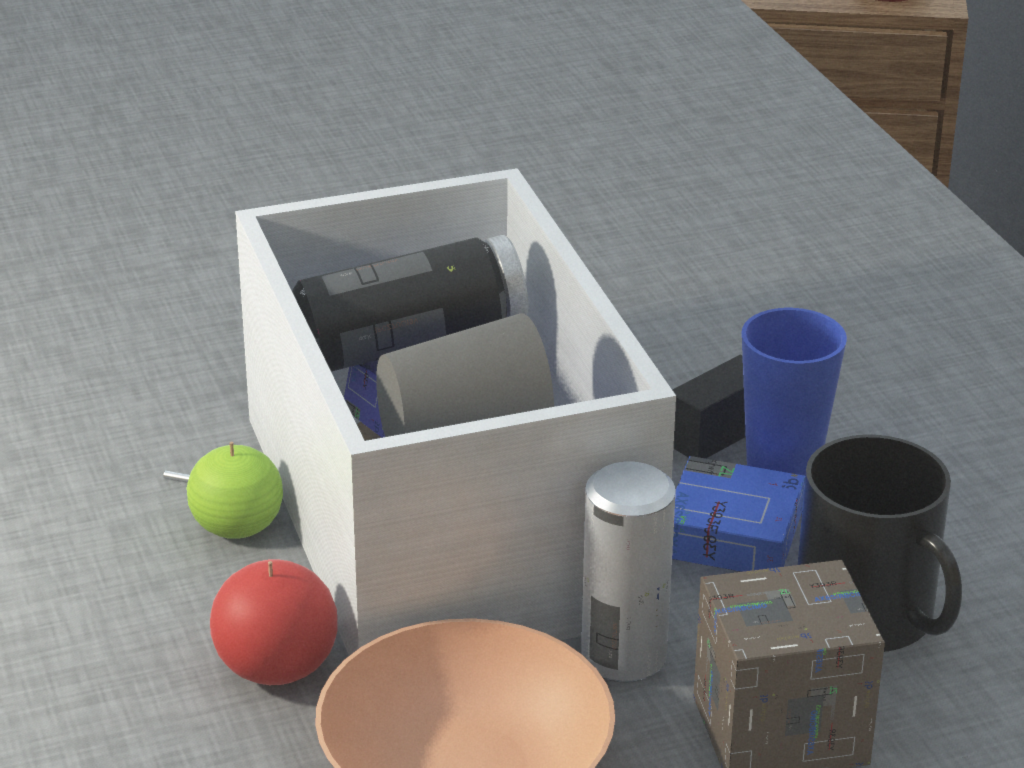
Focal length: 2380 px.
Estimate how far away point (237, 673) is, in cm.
143.9
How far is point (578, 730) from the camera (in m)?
1.393
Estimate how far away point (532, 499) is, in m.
1.427
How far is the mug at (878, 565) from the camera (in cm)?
148.8
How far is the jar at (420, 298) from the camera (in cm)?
157.2
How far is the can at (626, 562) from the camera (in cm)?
151.1
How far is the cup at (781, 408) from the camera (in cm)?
162.1
